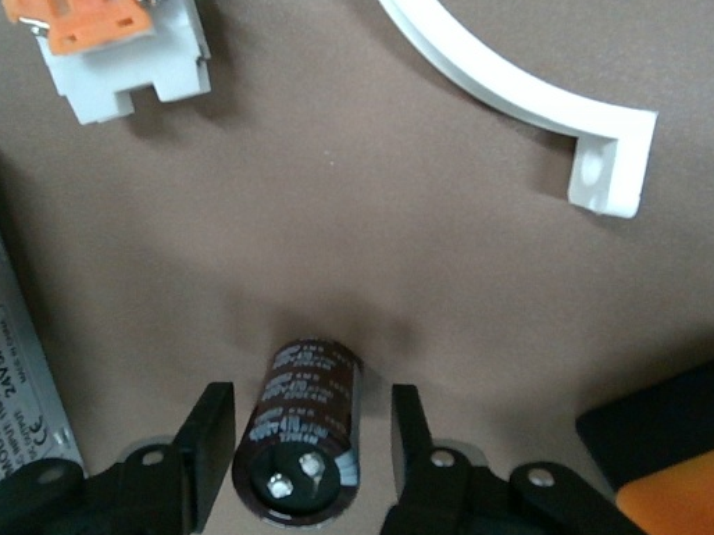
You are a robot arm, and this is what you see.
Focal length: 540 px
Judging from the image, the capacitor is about 0.05 metres long.
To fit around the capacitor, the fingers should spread 0.03 metres.
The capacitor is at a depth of 0.12 metres.
